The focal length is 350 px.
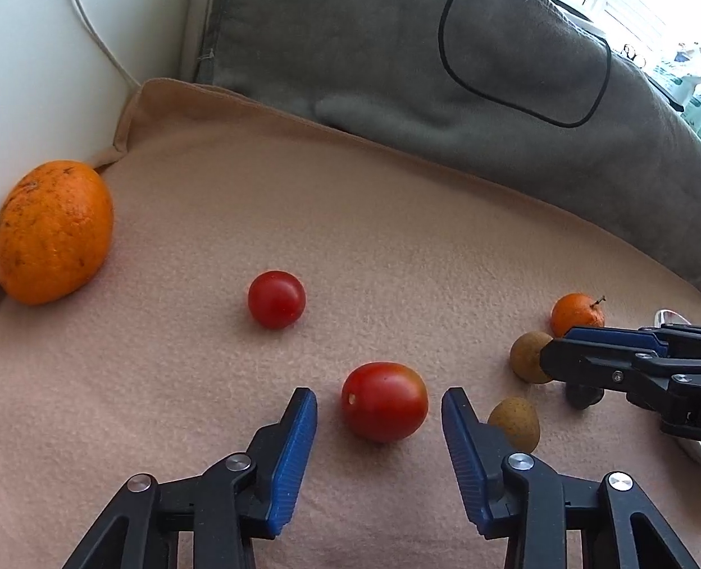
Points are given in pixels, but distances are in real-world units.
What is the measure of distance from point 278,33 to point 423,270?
224mm

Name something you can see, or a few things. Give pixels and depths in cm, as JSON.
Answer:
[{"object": "peach blanket", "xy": [387, 215], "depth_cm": 22.4}, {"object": "large tomato", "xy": [385, 402], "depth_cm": 11.2}]

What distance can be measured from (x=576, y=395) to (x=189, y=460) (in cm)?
18.8

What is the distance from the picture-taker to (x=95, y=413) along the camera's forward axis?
0.097 meters

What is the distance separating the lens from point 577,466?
0.129 meters

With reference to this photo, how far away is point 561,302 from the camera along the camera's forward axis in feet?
0.619

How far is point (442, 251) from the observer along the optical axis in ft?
0.705

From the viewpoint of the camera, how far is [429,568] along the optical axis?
8.8cm

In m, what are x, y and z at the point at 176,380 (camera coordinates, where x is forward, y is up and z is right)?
(0.118, -0.035, -0.068)

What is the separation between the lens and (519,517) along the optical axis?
2.22 inches

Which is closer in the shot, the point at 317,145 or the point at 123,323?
the point at 123,323

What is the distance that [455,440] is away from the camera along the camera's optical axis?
94 millimetres

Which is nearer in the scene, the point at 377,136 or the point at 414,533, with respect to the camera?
the point at 414,533

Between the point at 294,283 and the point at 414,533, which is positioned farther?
the point at 294,283

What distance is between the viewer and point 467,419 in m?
0.093

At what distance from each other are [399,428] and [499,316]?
4.29 inches

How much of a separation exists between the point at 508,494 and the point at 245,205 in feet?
0.631

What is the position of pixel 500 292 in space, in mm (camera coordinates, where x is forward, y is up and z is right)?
(204, -4, 94)
